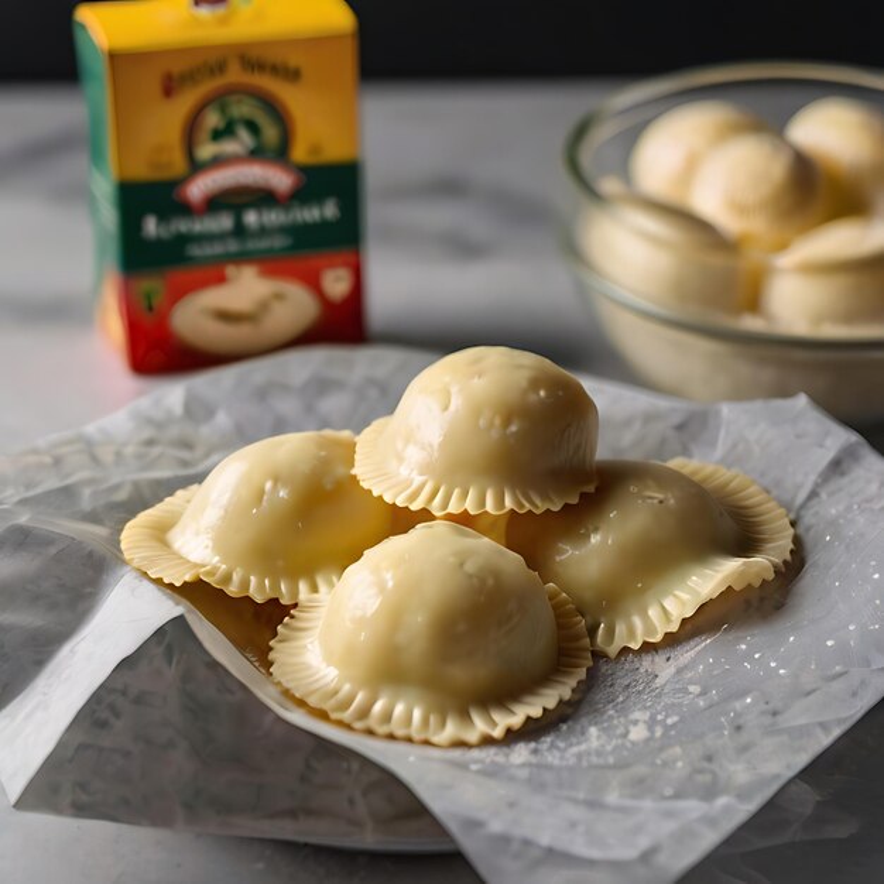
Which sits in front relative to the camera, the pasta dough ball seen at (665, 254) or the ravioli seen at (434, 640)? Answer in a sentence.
Depth-wise, of the pasta dough ball seen at (665, 254) and the ravioli seen at (434, 640), the nearer is the ravioli.
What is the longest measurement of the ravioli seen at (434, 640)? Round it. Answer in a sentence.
Judging from the image, the ravioli seen at (434, 640) is about 7 cm long.
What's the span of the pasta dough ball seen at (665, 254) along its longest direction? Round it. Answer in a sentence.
The span of the pasta dough ball seen at (665, 254) along its longest direction is 5 cm.
